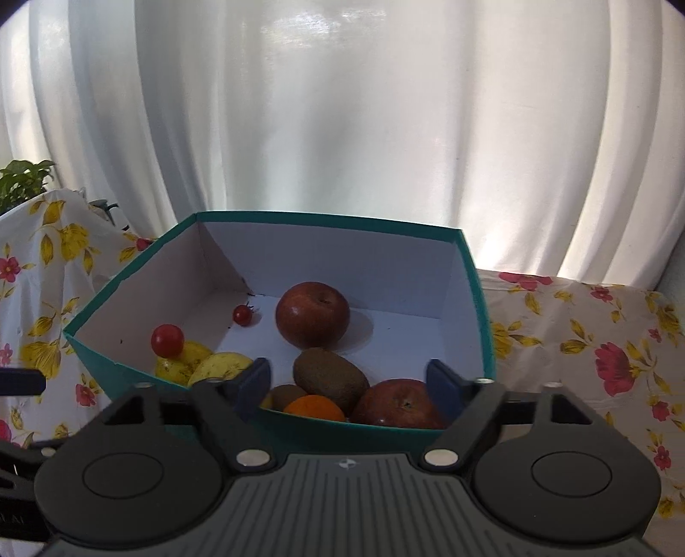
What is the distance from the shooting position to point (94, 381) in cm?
25.0

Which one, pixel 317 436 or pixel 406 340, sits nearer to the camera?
pixel 317 436

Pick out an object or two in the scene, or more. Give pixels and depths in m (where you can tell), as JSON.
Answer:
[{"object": "green plant", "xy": [24, 180]}, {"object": "red apple", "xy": [313, 315], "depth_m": 0.275}]

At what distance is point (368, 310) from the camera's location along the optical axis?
0.352 metres

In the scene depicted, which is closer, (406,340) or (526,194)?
(406,340)

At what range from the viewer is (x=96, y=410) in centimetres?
22.4

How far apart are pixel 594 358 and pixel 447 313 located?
194 millimetres

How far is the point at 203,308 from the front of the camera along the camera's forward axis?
35.3 centimetres

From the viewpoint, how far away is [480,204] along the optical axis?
0.373 m

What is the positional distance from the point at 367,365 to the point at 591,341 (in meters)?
0.277

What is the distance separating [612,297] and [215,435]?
530 mm

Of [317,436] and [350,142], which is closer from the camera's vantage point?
[317,436]

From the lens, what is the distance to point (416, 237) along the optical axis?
290 millimetres

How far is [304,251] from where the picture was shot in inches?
12.75

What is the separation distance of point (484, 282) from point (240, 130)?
1.218ft

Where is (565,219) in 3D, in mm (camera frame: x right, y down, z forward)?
(288, -91, 343)

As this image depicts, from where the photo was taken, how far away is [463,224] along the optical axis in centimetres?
39.7

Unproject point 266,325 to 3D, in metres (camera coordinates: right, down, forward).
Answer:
(-0.086, 0.040, 0.332)
